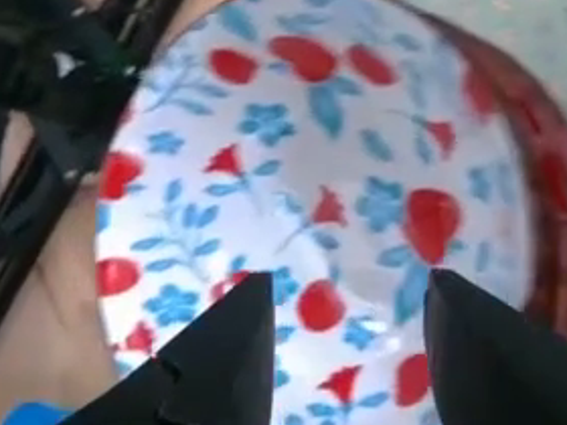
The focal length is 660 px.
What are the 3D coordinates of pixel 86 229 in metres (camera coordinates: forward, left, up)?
(0.595, 0.177, -0.015)

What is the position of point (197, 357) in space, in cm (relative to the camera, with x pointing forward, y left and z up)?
(7.4, 1.0, -1.6)

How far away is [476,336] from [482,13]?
0.558 feet

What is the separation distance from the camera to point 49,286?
62.2cm

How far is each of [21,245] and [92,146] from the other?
13.6 cm

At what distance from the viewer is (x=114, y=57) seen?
22.02 inches

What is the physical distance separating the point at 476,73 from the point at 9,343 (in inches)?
24.72

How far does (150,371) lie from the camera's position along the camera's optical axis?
0.071 m

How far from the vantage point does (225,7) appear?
0.161 metres

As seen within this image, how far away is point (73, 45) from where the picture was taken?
561 millimetres

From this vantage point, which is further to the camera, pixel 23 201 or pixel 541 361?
pixel 23 201

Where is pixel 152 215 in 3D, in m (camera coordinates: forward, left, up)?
(0.184, 0.036, -0.001)

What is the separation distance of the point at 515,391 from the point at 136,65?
1.727ft

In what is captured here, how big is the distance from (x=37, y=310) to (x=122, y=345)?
49.5cm

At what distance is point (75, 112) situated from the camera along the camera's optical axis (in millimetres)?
555

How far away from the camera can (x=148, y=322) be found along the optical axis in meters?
0.179

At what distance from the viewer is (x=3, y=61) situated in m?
0.342

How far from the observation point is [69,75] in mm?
546

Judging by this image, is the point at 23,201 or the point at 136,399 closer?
the point at 136,399
